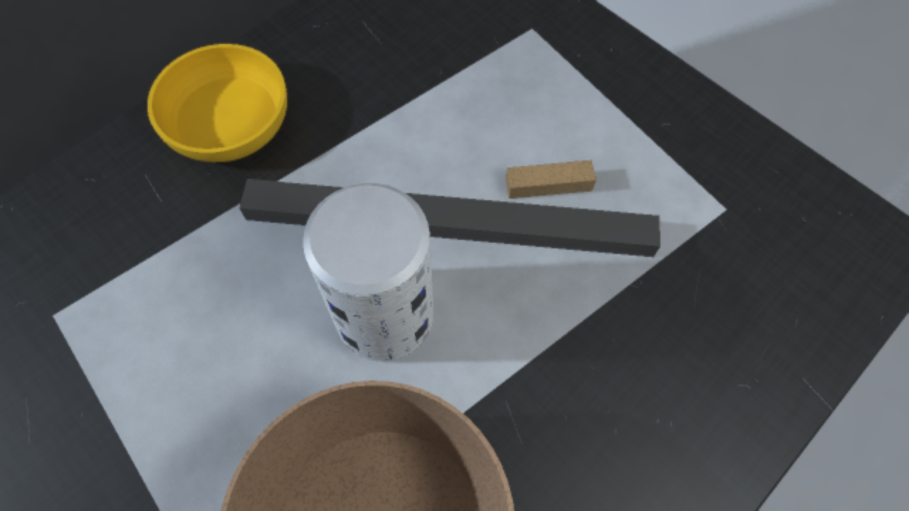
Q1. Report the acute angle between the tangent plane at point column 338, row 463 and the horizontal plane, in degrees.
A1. 0

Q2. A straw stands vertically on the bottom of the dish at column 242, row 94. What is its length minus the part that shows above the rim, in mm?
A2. 25

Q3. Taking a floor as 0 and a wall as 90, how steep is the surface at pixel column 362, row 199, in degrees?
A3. 0

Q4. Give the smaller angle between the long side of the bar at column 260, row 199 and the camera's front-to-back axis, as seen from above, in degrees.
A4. 86

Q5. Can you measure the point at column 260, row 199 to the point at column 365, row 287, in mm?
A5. 177

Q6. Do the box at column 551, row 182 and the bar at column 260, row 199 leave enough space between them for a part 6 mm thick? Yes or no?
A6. Yes.

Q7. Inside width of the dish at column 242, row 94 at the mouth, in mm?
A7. 95

